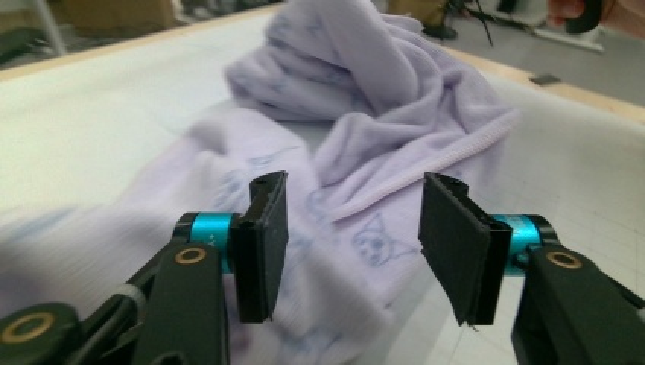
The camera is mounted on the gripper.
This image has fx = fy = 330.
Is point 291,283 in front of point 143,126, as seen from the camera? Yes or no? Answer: yes
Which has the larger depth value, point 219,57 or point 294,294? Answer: point 219,57
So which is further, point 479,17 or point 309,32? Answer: point 479,17
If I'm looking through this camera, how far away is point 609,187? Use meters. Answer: 0.252 meters
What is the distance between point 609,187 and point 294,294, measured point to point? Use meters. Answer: 0.274 meters
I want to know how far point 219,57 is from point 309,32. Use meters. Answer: 0.159 meters
